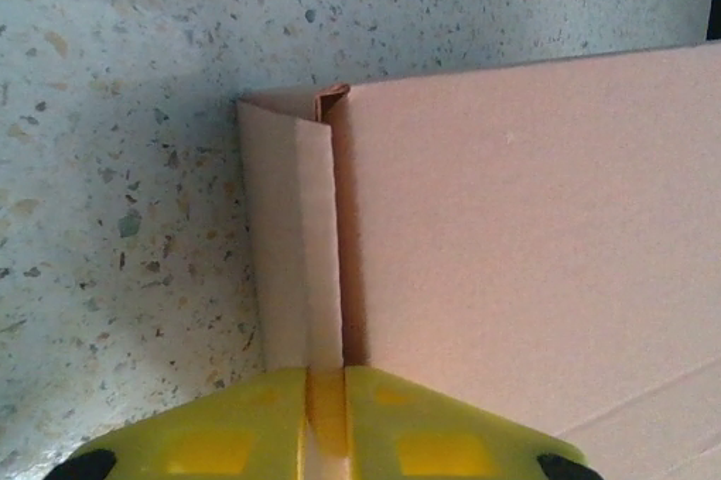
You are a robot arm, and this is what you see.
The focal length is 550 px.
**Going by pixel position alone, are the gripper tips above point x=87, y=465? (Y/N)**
Y

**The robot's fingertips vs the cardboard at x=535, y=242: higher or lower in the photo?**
lower

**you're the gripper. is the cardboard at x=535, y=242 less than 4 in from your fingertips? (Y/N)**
Y

